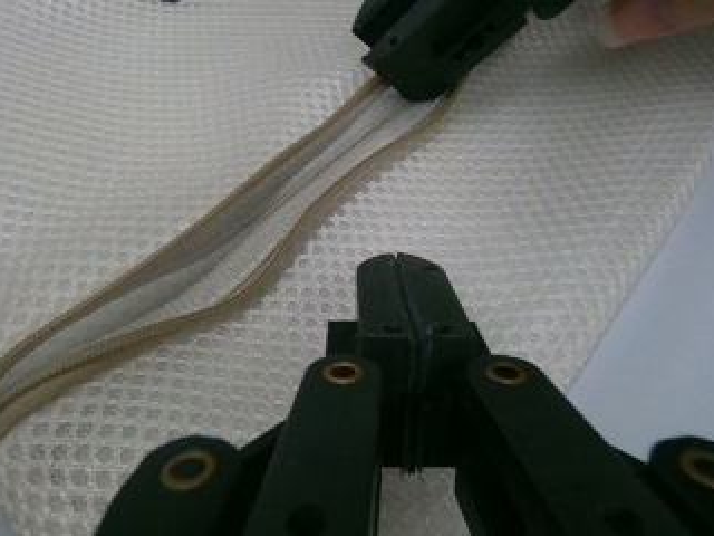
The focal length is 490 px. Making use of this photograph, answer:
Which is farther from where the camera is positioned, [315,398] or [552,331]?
[552,331]

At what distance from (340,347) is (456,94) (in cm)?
10.7

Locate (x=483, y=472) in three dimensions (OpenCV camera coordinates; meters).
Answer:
(0.018, 0.029, 0.069)

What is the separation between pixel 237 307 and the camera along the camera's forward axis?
0.385 feet

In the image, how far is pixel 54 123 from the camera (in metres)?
0.14

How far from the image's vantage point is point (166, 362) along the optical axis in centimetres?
10.9

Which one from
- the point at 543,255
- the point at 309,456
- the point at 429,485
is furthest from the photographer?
the point at 543,255

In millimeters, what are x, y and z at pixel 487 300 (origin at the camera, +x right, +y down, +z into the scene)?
(34, 8, 127)

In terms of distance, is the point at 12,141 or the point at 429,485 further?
the point at 12,141

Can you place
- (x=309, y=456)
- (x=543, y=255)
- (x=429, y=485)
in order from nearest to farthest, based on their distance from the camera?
1. (x=309, y=456)
2. (x=429, y=485)
3. (x=543, y=255)

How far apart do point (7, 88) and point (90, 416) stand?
11.1 cm

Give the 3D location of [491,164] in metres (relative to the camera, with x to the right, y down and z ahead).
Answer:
(0.041, -0.032, 0.150)

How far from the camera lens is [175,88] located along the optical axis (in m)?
0.15

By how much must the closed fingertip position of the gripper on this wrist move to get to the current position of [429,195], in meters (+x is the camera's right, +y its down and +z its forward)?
(0.014, -0.029, 0.030)

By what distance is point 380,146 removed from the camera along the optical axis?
14.7 centimetres

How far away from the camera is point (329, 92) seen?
146 millimetres

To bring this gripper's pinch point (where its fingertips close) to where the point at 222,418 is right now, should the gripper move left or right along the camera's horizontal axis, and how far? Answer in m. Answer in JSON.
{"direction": "left", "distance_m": 0.032}

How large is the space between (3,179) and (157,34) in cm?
7.2

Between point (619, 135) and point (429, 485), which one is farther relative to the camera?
point (619, 135)

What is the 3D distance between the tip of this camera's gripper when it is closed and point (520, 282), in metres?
0.04

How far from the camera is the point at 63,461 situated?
0.299ft

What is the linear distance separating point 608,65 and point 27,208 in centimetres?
18.2

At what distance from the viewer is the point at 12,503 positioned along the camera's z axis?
90 mm

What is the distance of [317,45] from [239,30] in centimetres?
2.9

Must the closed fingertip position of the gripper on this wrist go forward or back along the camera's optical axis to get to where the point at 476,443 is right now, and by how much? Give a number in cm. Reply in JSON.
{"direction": "back", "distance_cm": 4.4}

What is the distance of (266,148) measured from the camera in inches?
5.34

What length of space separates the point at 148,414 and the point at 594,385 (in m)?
0.11
